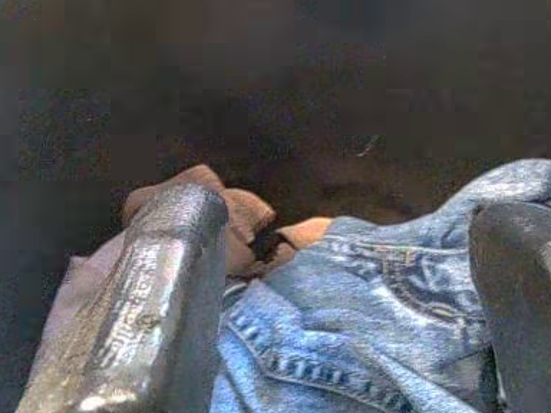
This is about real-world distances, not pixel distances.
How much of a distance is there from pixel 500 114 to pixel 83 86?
7.18 inches

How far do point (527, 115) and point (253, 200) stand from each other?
0.496 ft

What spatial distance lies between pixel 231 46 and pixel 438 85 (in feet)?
0.32

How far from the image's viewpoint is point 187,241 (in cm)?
7.6

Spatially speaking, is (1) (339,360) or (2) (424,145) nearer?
(1) (339,360)

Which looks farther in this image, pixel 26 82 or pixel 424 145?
pixel 424 145

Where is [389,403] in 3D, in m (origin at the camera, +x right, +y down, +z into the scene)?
(0.044, 0.076, 0.231)

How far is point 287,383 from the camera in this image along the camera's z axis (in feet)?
0.77

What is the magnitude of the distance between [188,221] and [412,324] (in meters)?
0.18

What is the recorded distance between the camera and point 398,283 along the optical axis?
251 mm

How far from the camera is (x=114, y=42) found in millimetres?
243

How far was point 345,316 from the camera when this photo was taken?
25.1 cm

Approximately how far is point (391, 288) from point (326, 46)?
113 millimetres

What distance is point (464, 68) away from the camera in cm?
25.1

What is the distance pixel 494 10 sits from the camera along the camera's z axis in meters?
0.22

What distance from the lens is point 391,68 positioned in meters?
0.27

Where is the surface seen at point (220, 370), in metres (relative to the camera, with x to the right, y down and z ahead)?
(-0.023, 0.069, 0.254)

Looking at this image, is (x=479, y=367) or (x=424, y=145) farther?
(x=424, y=145)

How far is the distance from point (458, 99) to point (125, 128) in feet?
0.51

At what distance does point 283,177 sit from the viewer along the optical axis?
0.34 m

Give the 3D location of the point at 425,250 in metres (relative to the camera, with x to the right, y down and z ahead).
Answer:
(0.065, 0.019, 0.253)
